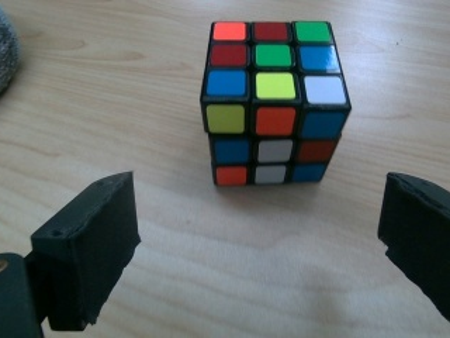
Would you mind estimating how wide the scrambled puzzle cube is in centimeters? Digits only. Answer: 5.4
